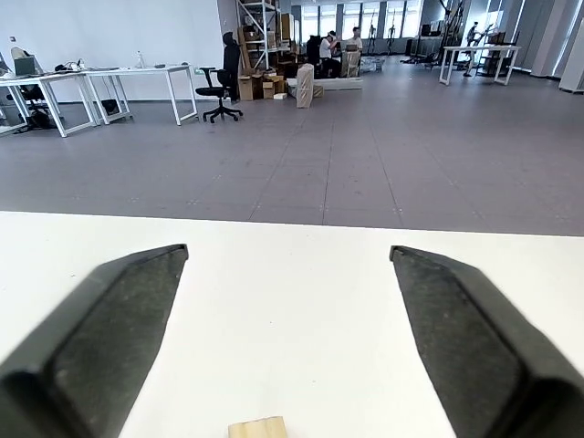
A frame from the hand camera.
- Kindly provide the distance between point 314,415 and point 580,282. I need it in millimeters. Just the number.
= 302
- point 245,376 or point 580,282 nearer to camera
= point 245,376
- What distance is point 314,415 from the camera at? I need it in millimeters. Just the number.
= 186
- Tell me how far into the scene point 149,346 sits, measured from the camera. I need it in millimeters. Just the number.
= 75
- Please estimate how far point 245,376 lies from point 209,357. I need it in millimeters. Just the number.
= 36
